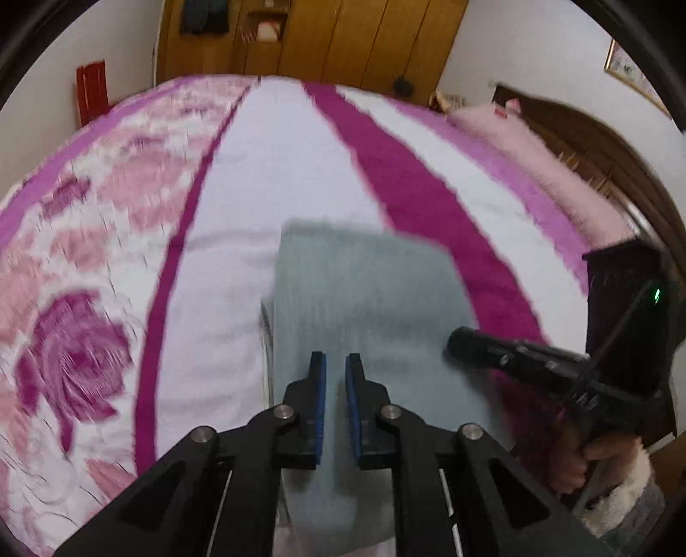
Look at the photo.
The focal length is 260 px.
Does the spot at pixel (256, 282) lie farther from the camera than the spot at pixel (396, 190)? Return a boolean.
false
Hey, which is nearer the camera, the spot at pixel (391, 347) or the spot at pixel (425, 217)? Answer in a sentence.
In this photo, of the spot at pixel (391, 347) and the spot at pixel (425, 217), the one closer to the camera is the spot at pixel (391, 347).
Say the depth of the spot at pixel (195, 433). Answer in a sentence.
Looking through the camera, the spot at pixel (195, 433) is about 6 cm away.
